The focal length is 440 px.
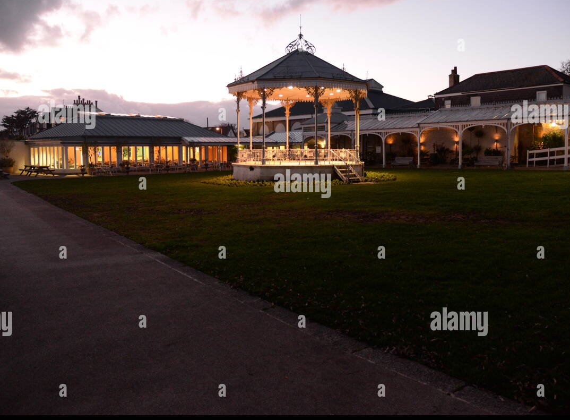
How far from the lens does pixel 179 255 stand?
850 cm

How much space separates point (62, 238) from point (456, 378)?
977 cm

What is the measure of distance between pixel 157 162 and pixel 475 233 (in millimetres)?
38756

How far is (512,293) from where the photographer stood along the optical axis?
18.9ft

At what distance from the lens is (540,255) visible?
759 centimetres

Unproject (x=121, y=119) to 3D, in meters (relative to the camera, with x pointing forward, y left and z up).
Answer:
(44.22, 16.21, 8.95)

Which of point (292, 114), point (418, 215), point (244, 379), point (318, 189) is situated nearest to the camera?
point (244, 379)

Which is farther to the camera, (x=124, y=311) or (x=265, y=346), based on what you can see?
(x=124, y=311)

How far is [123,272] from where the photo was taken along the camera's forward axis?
7.62 meters

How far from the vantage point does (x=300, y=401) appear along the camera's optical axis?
351cm

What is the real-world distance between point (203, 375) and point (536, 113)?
34.1m

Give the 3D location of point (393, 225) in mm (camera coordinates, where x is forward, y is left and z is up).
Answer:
(11056, -2746, -390)

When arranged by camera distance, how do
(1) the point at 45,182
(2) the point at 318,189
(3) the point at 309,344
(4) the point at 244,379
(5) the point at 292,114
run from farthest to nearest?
(5) the point at 292,114 > (1) the point at 45,182 > (2) the point at 318,189 > (3) the point at 309,344 > (4) the point at 244,379

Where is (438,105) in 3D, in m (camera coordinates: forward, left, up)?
(50.06, -17.77, 12.03)

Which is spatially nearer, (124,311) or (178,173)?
(124,311)

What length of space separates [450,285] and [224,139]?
43774mm

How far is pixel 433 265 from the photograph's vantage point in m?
7.25

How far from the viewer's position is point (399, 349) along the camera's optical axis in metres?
4.38

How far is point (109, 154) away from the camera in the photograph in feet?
137

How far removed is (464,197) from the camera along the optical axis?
1598 centimetres

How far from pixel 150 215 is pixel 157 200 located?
4.02 metres

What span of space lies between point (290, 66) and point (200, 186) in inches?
356

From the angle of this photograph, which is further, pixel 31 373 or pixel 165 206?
pixel 165 206
